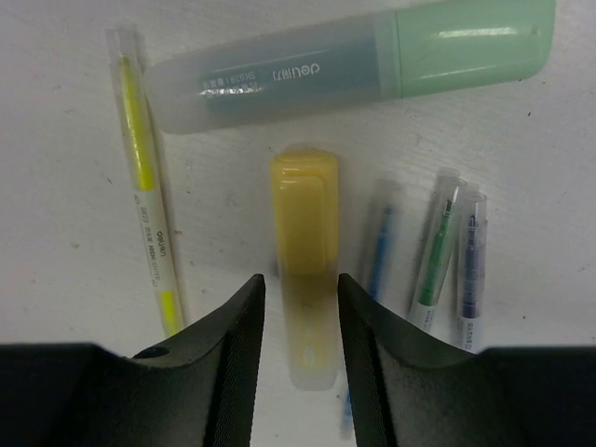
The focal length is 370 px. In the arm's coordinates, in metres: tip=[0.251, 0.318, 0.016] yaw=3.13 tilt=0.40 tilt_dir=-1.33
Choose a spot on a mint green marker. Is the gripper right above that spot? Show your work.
Mint green marker: at (354, 60)
Where the gripper would land: (302, 273)
Gap right in the image ≈ 0.016 m
Gap up in the image ≈ 0.080 m
Image right, in the arm's axes = (cos(yaw), sin(yaw)) = (cos(3.13), sin(3.13)) = (-1.000, 0.012)
Image up, in the arm's axes = (-sin(yaw), cos(yaw)) = (-0.012, -1.000)
Move = gap right × image right + gap up × image up = 0.016 × (-1.000, 0.012) + 0.080 × (-0.012, -1.000) = (-0.017, -0.080) m
Target = tip + move = (0.251, 0.318) + (-0.017, -0.080) = (0.234, 0.238) m
Distance to move = √((-0.017)² + (-0.080)²) = 0.082 m
Lined up (within 0.02 m)? 0.082 ≥ 0.02, so no
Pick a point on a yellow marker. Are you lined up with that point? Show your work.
Yellow marker: at (304, 261)
Where the gripper would land: (302, 273)
Gap right in the image ≈ 0.002 m
Gap up in the image ≈ 0.013 m
Image right, in the arm's axes = (cos(yaw), sin(yaw)) = (cos(3.13), sin(3.13)) = (-1.000, 0.012)
Image up, in the arm's axes = (-sin(yaw), cos(yaw)) = (-0.012, -1.000)
Move = gap right × image right + gap up × image up = 0.002 × (-1.000, 0.012) + 0.013 × (-0.012, -1.000) = (-0.002, -0.013) m
Target = tip + move = (0.251, 0.318) + (-0.002, -0.013) = (0.249, 0.305) m
Distance to move = √((-0.002)² + (-0.013)²) = 0.013 m
Lined up (within 0.02 m)? 0.013 < 0.02, so yes
